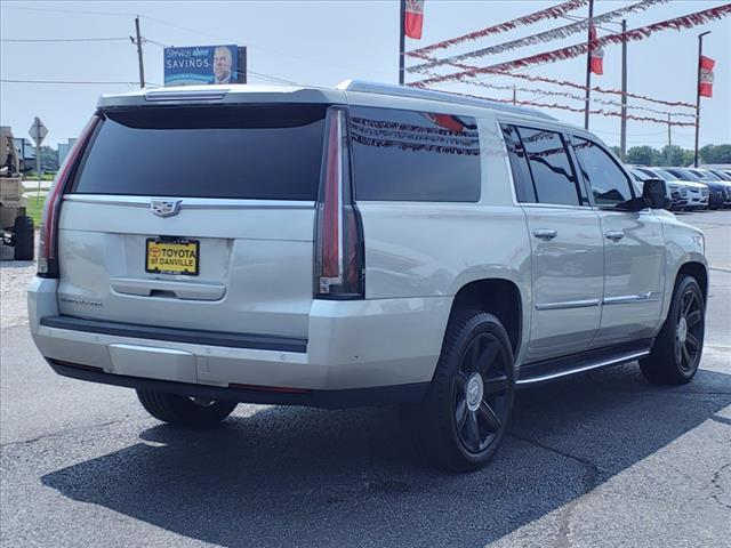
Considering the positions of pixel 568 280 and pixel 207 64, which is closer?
pixel 568 280

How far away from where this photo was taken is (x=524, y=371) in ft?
18.4

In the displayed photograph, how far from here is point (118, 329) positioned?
4.62 metres

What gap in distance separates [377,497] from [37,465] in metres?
1.95

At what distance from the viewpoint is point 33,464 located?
17.2 ft

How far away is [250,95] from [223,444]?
213 centimetres

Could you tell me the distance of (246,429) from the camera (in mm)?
5902

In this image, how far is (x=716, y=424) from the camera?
238 inches

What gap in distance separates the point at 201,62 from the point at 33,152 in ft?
53.0

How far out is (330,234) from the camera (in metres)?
4.19

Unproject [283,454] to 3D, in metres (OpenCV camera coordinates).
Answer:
(-0.46, 1.02, 5.34)

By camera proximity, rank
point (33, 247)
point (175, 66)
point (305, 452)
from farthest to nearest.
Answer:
point (175, 66) > point (33, 247) > point (305, 452)

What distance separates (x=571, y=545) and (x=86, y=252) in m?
2.71

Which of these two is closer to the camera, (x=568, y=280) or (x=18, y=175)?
(x=568, y=280)

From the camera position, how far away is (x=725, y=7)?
1016cm

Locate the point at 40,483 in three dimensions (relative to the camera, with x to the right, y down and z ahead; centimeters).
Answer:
(-168, 109, 491)

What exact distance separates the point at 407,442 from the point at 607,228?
202 cm

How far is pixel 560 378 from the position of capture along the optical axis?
5738 millimetres

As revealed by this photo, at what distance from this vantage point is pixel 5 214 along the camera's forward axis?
17.6 meters

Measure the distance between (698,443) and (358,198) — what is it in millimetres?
2713

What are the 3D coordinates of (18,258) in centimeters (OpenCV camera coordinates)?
(-639, -28, 1745)

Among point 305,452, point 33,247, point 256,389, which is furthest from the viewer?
point 33,247
